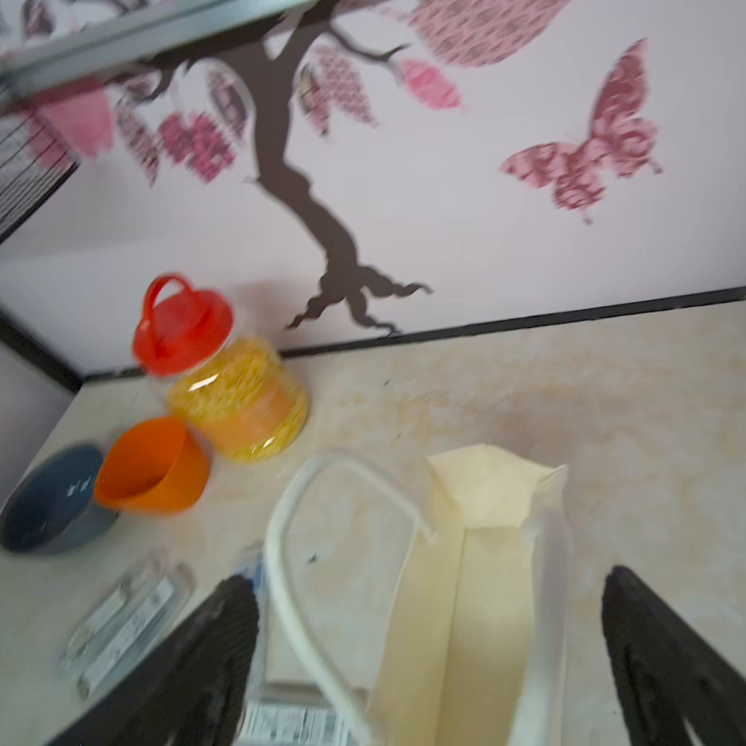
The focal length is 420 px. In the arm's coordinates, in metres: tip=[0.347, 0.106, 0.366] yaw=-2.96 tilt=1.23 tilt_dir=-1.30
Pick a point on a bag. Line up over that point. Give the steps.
Bag: pixel (467, 614)
Where the gripper would land: (528, 732)
Error right in the picture ≈ -0.046 m
Error up in the picture ≈ 0.082 m
Picture right, in the arm's axes = (cos(yaw), sin(yaw)) = (cos(-2.96), sin(-2.96)) = (-0.984, -0.181)
Picture up, in the arm's axes = (-sin(yaw), cos(yaw)) = (0.181, -0.984)
Move = error right × picture right + error up × picture up = -0.046 × (-0.984, -0.181) + 0.082 × (0.181, -0.984) = (0.060, -0.072) m
Target = tip + move = (0.347, 0.106) + (0.060, -0.072) = (0.407, 0.034) m
Distance to move = √(0.060² + (-0.072)²) = 0.094 m
Lined up before the move (within 0.02 m)? 0.094 ≥ 0.02, so no
